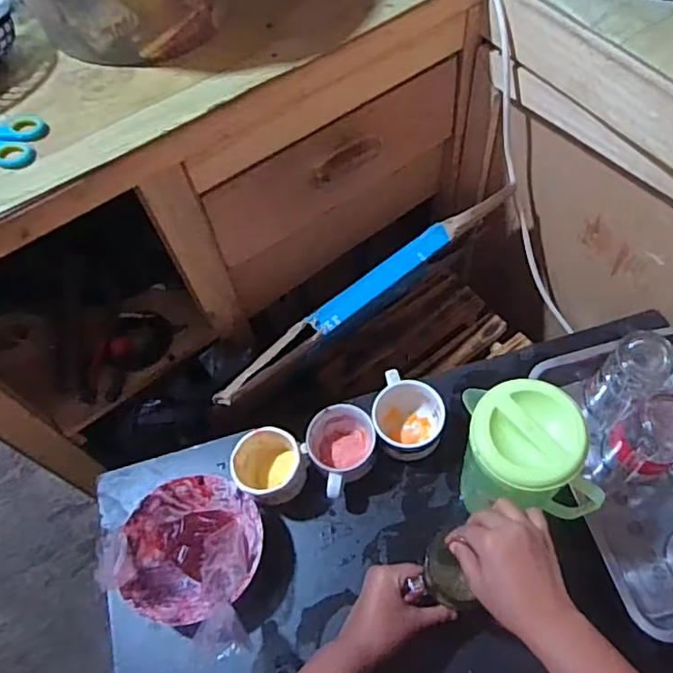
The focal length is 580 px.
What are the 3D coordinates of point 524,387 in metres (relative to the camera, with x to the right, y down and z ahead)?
(0.183, 0.050, 0.541)

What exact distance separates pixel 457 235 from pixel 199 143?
1.218 feet

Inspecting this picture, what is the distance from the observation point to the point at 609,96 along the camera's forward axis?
67.8 cm

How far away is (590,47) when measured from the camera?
0.66 meters

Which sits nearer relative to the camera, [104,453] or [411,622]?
[411,622]

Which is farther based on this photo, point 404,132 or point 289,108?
point 404,132

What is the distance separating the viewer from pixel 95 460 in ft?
2.91

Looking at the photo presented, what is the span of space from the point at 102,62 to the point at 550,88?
1.753 feet

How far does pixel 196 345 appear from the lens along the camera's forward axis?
34.75 inches

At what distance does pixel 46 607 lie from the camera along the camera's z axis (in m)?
1.47

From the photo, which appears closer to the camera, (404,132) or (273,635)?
(273,635)

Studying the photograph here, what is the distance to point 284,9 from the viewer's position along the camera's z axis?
712 mm

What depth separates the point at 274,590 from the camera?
2.200 feet

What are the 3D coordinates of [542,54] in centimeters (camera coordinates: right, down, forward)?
(26.6, -35.6, 72.9)

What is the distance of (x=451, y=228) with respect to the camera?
82.9 centimetres

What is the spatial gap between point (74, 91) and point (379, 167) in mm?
391

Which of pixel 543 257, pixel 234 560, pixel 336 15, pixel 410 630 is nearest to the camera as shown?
pixel 410 630

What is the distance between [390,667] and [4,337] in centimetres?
67.4

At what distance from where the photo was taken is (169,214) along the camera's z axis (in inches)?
27.15

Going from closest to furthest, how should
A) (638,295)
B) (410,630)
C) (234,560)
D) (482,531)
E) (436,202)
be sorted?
1. (482,531)
2. (410,630)
3. (234,560)
4. (638,295)
5. (436,202)

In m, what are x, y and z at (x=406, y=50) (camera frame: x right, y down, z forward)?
(0.093, -0.354, 0.738)

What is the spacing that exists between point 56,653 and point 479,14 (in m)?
1.57

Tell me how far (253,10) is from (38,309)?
49.2 centimetres
